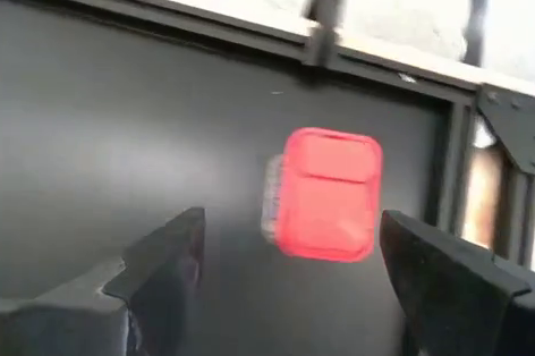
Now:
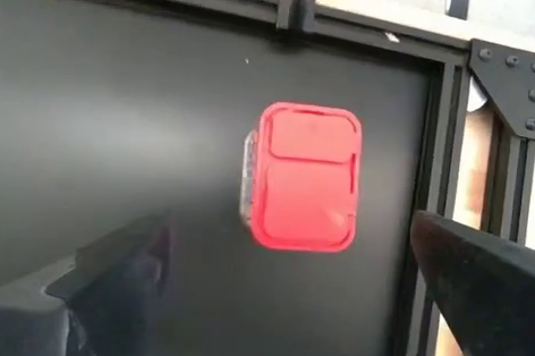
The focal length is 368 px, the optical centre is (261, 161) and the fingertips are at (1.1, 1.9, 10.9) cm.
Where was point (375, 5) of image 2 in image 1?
[393, 49]
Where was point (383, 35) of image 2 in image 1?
[398, 76]
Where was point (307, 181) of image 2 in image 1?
[330, 197]
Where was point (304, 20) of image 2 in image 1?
[328, 59]
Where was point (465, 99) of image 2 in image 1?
[473, 135]
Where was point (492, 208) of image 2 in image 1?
[500, 237]
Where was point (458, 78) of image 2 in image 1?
[467, 117]
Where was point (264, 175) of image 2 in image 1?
[291, 190]
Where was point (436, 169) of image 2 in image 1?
[447, 197]
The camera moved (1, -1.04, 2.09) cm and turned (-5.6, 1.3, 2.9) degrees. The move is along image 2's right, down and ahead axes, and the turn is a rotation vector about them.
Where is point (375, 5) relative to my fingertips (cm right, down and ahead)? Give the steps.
Match in image 1: (393, 49)
Lens distortion: small
Without the rotation = (393, 49) rotated by (5.6, -1.3, -2.9) degrees = (381, 3)
Parallax in x = 381 - 375 = 6 px, too small to triangulate
Depth ~ 25.6 cm
Right of the camera = (x - centre x) * depth / focal length = (375 - 261) * 25.6 / 368 = 7.9 cm
Down from the camera = (y - centre y) * depth / focal length = (5 - 161) * 25.6 / 368 = -10.9 cm
Offset = (right, down, depth) - fingertips = (7.9, -10.9, 25.6) - (1.1, 1.9, 10.9) = (6.8, -12.8, 14.7) cm
If I closed now, would that point be between the fingertips? no
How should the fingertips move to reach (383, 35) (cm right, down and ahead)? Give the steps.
Match in image 1: (398, 76)
Lens distortion: small
Without the rotation = (398, 76) rotated by (5.6, -1.3, -2.9) degrees = (387, 31)
Parallax in x = 387 - 383 = 4 px, too small to triangulate
Depth ~ 24.8 cm
Right of the camera = (x - centre x) * depth / focal length = (383 - 261) * 24.8 / 368 = 8.2 cm
Down from the camera = (y - centre y) * depth / focal length = (35 - 161) * 24.8 / 368 = -8.5 cm
Offset = (right, down, depth) - fingertips = (8.2, -8.5, 24.8) - (1.1, 1.9, 10.9) = (7.1, -10.4, 13.9) cm
If I closed now, would that point be between the fingertips? no
